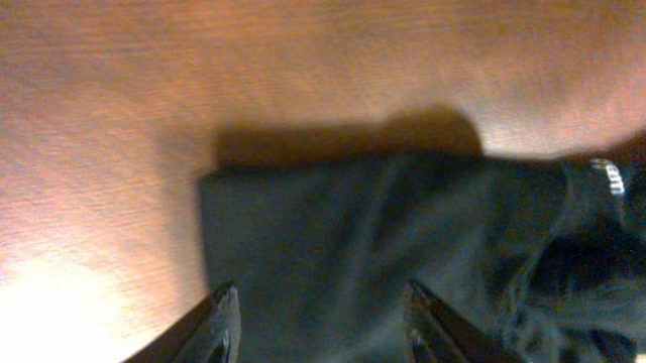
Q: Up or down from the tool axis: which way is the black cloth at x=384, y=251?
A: down
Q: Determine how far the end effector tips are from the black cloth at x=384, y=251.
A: 97 mm
